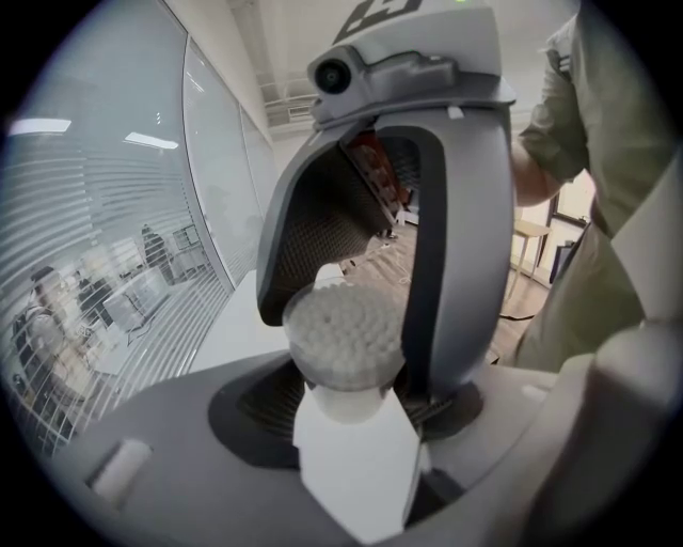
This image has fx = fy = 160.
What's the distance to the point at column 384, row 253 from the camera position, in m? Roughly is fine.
2.74 m
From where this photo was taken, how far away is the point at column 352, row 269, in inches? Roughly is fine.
95 in
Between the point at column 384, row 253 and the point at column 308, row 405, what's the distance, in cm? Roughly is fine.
265 cm
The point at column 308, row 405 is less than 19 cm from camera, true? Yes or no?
no
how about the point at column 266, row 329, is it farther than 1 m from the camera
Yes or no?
no
